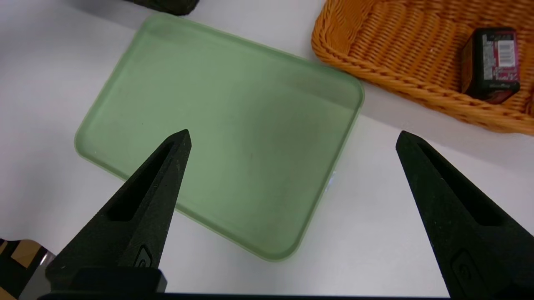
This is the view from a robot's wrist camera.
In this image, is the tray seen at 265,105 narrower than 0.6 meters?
Yes
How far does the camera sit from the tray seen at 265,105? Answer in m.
0.389
